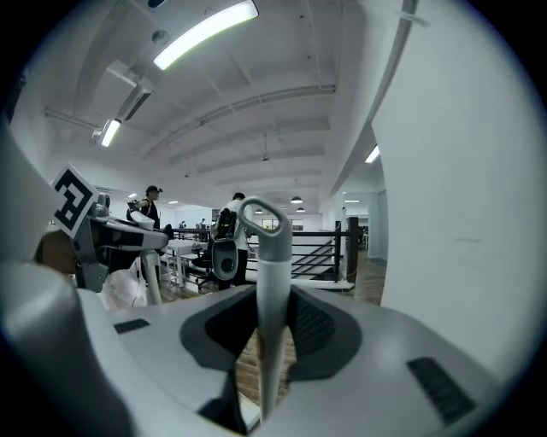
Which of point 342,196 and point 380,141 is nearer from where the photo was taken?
point 380,141

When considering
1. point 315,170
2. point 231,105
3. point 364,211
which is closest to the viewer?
point 231,105

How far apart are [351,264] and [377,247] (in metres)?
2.826

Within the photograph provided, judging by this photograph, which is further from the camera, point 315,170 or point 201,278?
point 315,170

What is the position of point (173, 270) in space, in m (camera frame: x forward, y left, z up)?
(2.426, 2.346, -1.172)

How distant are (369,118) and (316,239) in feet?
6.806

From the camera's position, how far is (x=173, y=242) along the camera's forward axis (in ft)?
7.401

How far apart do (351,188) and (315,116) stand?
2.740 m

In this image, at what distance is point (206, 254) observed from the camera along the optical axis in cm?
207.2

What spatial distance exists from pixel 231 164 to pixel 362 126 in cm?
434.2

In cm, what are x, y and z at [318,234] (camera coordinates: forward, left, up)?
(211.6, -73.0, -23.5)

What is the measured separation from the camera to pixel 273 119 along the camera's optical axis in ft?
8.467

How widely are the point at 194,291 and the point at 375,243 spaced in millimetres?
5206

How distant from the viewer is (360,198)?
13.483 feet

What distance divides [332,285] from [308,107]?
353.4 centimetres

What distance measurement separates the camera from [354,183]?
13.350 ft

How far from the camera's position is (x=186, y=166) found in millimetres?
4323

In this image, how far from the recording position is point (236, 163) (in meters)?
4.334

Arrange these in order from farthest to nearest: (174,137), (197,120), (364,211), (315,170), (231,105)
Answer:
(315,170)
(364,211)
(174,137)
(197,120)
(231,105)

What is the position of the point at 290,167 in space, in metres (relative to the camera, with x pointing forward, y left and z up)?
(4.865, -0.589, 2.091)

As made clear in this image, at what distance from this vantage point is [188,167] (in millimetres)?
4406

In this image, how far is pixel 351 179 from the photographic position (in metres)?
4.087

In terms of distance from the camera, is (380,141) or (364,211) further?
(364,211)
